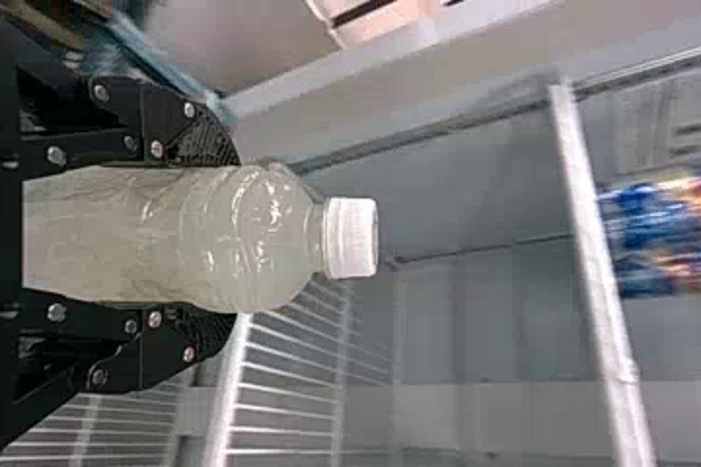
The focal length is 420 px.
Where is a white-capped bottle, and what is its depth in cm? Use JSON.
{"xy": [152, 238], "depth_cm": 14.1}
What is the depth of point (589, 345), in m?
0.555
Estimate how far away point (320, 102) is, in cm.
38.0
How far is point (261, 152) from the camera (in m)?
0.446
